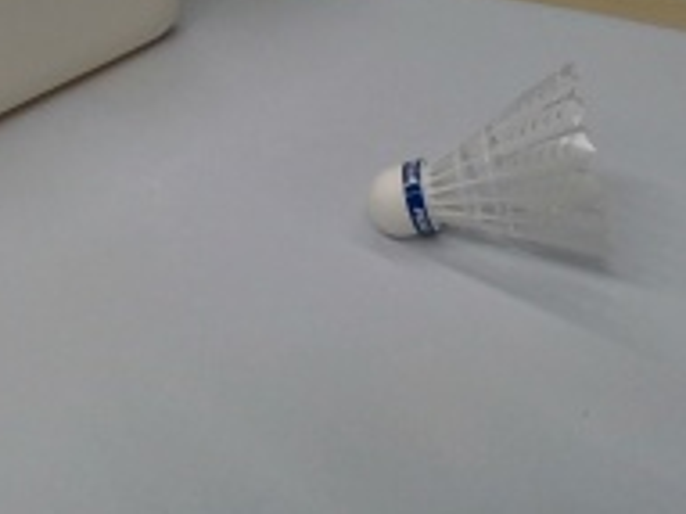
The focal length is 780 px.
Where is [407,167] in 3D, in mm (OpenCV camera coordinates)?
(22, -31, 272)

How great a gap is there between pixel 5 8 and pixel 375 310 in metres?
0.232

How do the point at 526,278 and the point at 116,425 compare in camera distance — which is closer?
the point at 116,425

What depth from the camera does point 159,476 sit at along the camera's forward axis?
0.215 meters

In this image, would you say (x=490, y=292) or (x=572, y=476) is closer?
(x=572, y=476)

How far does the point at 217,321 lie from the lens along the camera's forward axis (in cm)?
25.9

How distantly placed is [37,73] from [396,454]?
272 mm

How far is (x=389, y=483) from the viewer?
0.210m

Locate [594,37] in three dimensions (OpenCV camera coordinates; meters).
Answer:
(0.123, -0.108, 0.390)

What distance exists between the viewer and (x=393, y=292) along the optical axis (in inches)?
10.37

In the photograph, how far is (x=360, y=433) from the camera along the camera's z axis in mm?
222

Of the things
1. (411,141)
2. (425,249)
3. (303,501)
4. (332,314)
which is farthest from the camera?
(411,141)

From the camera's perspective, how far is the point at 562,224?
0.250m

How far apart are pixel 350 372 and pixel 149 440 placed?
6.3cm

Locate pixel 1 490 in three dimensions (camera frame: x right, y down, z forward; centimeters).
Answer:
(-9.6, 6.6, 21.5)

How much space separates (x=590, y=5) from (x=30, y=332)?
36.2 centimetres

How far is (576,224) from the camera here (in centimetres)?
24.9

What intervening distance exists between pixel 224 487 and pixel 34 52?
25.6cm

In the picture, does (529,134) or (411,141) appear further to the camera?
(411,141)

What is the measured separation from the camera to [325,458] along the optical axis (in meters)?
0.217

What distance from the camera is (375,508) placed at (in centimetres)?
20.4

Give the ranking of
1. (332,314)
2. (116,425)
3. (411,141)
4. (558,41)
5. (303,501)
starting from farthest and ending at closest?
(558,41)
(411,141)
(332,314)
(116,425)
(303,501)

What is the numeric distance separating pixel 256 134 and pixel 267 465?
17.3cm
